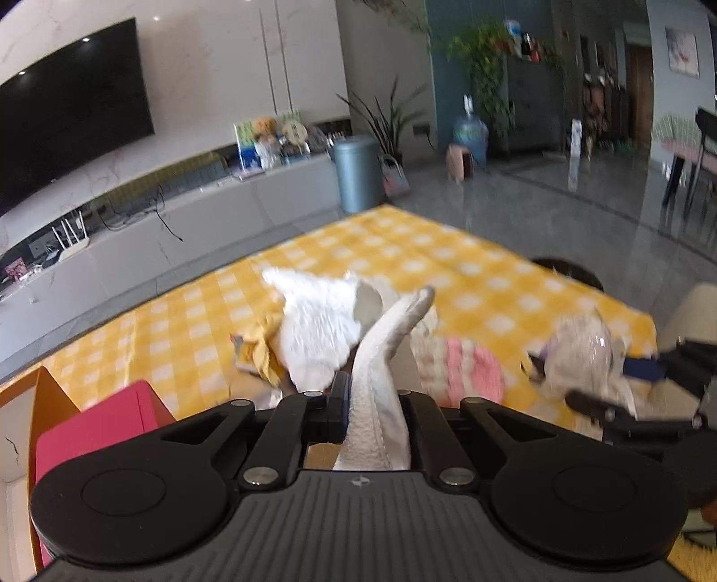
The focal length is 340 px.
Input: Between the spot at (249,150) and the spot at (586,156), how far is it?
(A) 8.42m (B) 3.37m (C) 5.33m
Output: (B) 3.37m
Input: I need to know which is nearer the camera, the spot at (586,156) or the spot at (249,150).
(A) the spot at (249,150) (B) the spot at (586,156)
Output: (A) the spot at (249,150)
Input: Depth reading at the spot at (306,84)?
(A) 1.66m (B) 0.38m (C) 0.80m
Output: (A) 1.66m
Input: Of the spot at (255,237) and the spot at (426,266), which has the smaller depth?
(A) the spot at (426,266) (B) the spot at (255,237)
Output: (A) the spot at (426,266)
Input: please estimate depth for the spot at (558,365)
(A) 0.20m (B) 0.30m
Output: (A) 0.20m
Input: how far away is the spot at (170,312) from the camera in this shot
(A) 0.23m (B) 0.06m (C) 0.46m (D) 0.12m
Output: (C) 0.46m
